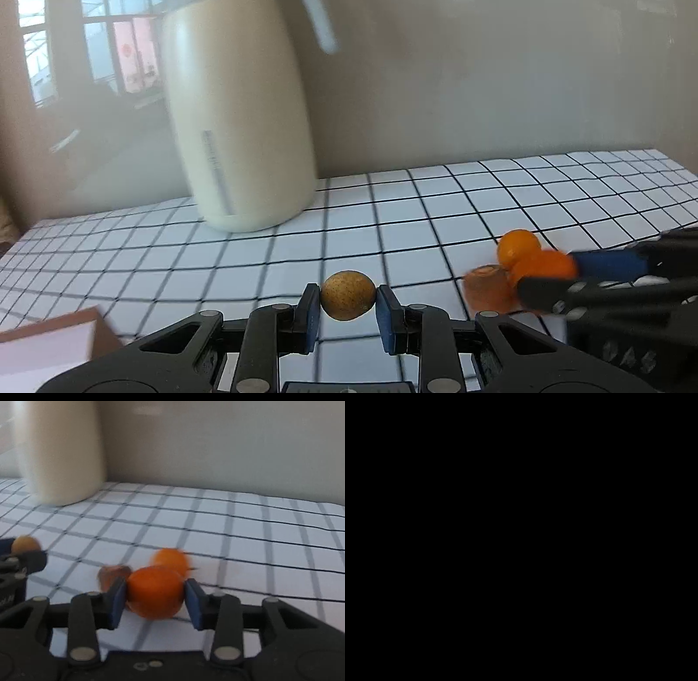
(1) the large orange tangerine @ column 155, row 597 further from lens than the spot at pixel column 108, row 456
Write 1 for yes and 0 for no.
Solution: 0
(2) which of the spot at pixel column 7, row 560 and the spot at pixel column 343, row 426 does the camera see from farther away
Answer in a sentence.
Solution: Looking at the spot at pixel column 7, row 560 and the spot at pixel column 343, row 426, the one further back is the spot at pixel column 343, row 426.
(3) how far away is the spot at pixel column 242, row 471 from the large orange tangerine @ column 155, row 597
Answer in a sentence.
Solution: The real-world distance between the large orange tangerine @ column 155, row 597 and the spot at pixel column 242, row 471 is approximately 0.29 m.
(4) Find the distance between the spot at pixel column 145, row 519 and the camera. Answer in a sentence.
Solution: Seen from the camera, the spot at pixel column 145, row 519 lies at a depth of 0.30 m.
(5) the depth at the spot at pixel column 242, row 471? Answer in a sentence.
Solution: The range from the camera to the spot at pixel column 242, row 471 is 0.35 m.
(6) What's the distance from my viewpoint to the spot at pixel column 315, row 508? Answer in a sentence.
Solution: The distance from the camera to the spot at pixel column 315, row 508 is 0.31 m.
